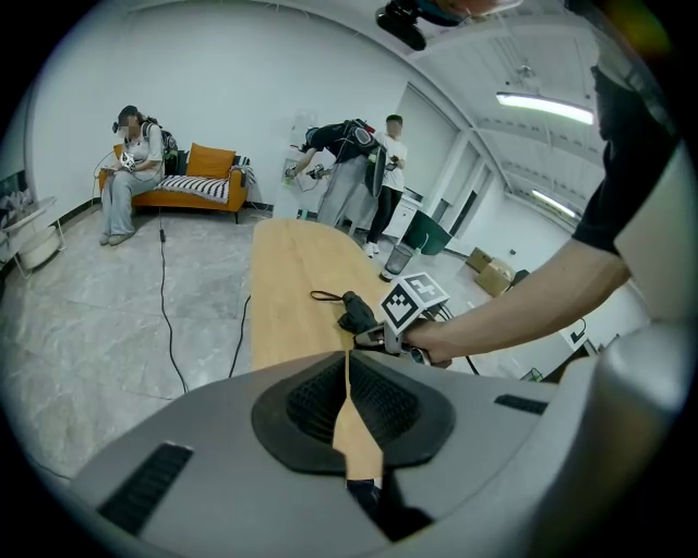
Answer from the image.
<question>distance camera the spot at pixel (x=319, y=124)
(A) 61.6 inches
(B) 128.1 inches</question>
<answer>A</answer>
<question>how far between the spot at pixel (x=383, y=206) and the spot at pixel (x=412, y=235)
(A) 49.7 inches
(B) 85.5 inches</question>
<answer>A</answer>
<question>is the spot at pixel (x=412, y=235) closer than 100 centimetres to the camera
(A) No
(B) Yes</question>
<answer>A</answer>
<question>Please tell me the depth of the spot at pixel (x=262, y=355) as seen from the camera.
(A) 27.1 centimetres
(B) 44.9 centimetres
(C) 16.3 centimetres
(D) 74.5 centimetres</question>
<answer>A</answer>
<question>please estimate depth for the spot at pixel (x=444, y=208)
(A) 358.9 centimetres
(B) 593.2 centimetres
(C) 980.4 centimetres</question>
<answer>A</answer>
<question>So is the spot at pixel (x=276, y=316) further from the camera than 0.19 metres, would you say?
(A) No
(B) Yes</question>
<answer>B</answer>
